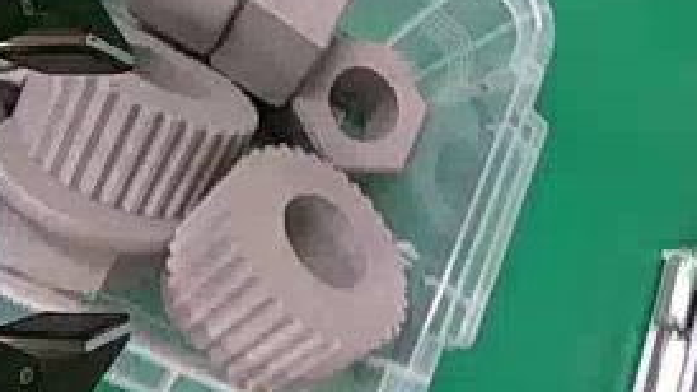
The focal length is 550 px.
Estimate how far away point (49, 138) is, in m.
0.238
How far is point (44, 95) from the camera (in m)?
0.237
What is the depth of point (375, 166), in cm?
34.7
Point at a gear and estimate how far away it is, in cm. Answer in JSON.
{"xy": [283, 283], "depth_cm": 22.1}
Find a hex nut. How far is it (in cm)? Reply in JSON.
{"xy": [278, 36], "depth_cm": 29.4}
